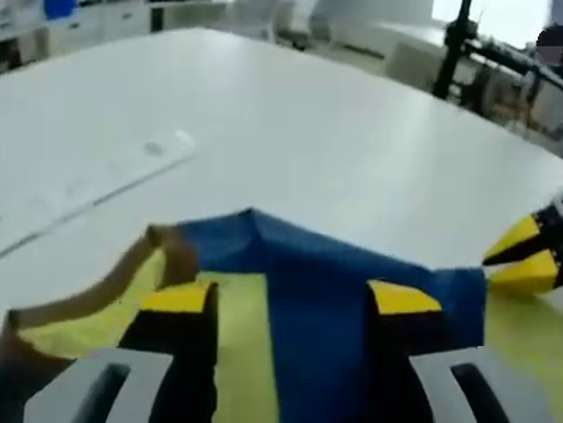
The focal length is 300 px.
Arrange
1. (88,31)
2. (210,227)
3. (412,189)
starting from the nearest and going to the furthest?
1. (210,227)
2. (412,189)
3. (88,31)

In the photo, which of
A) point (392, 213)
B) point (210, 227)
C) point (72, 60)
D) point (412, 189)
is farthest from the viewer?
point (72, 60)

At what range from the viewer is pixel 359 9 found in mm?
3587

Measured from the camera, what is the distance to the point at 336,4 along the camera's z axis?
12.194ft

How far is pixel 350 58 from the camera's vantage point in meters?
3.58

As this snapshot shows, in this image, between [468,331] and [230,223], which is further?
[230,223]

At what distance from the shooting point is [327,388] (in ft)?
0.41

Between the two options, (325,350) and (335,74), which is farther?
(335,74)

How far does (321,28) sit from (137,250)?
3256 millimetres

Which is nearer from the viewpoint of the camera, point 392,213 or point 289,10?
point 392,213

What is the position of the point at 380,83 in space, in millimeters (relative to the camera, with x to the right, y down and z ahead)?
(190, -238, 506)

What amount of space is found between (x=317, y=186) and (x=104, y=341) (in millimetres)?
195

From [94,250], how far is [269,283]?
0.12 m

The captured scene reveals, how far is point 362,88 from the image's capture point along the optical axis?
0.47 m

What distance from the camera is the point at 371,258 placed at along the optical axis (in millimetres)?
188

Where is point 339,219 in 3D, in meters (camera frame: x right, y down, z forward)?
(0.043, 0.006, 0.221)

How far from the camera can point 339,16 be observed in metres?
3.79

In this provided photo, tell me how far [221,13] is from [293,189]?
2427mm

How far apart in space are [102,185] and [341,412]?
22.9 cm

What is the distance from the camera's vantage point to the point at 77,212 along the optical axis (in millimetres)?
189

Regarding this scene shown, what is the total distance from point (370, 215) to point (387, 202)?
2.6 cm

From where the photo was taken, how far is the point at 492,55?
0.45 metres

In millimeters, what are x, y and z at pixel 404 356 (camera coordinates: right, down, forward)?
(32, 40, 68)
